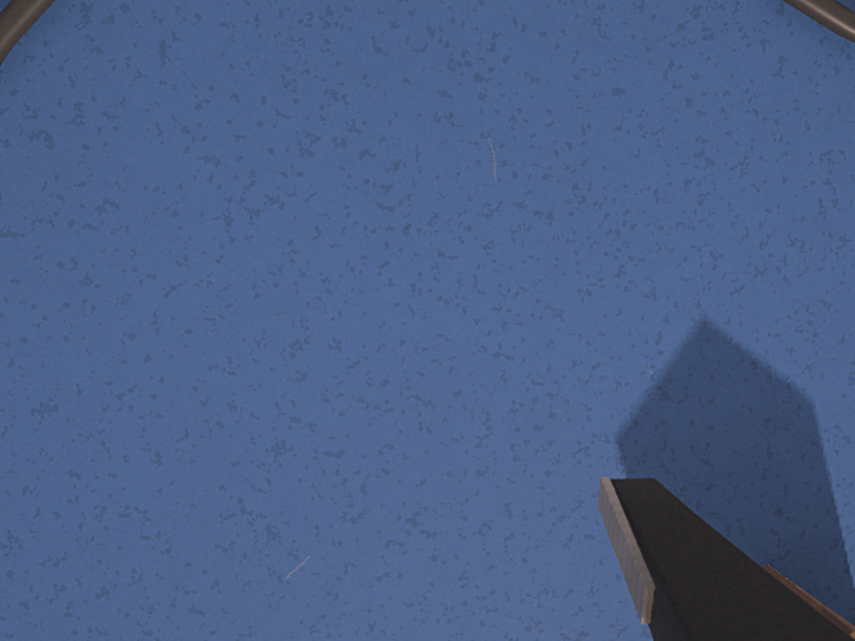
<question>Where does point (669, 251) lie vertically with respect to the gripper's line of approach, according to the wrist camera? Reply in plain English.</question>
<answer>Jog 0.8 inches up.</answer>
<question>How far left or right of the fingertips is point (20, 322)? Reply in plain English.</question>
<answer>2.1 inches left to line up with point (20, 322).</answer>
<question>Fingertips: closer than 5 inches to point (283, 138)?</question>
<answer>yes</answer>
